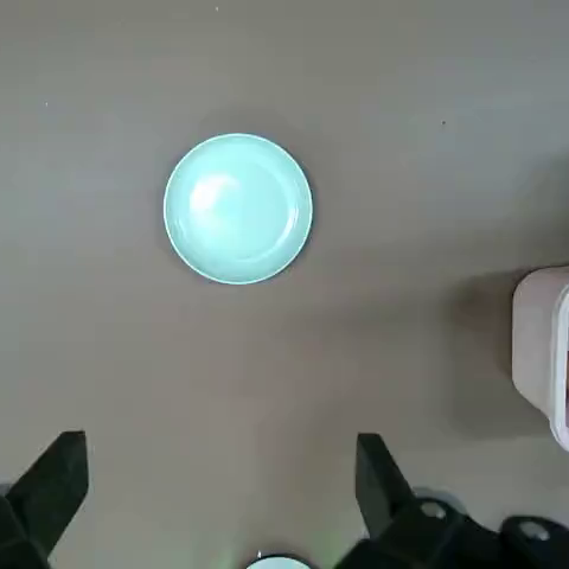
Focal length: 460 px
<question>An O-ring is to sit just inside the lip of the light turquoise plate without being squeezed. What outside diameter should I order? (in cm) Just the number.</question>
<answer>18.4</answer>
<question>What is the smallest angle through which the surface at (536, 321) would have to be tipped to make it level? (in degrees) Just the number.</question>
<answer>80</answer>
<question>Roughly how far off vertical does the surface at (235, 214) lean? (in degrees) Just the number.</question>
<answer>89</answer>
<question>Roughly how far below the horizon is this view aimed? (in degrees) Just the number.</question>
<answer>80</answer>
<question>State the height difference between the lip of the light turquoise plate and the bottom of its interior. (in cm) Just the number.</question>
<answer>1.9</answer>
